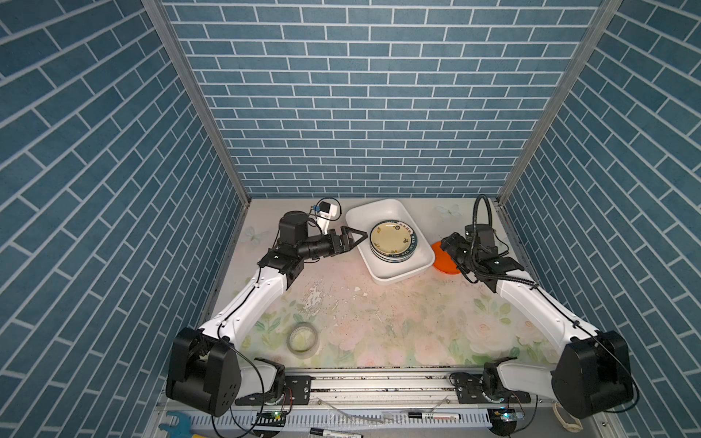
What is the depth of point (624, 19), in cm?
69.9
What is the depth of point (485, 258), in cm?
65.4
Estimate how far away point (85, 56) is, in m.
0.55
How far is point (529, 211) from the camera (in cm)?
108.5
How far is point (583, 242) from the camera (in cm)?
80.6
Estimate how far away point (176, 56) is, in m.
0.80
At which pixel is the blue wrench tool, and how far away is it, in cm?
(183, 429), 68.7 cm
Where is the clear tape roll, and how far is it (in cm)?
(303, 339), 84.7 cm
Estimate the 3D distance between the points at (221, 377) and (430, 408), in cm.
57.2
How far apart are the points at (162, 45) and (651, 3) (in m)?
1.27
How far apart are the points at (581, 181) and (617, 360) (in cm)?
60.2
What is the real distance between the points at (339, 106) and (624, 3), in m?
0.83
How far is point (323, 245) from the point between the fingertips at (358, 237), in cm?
11.9
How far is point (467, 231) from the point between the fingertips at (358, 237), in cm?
29.1
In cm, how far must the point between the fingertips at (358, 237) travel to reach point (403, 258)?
30.0
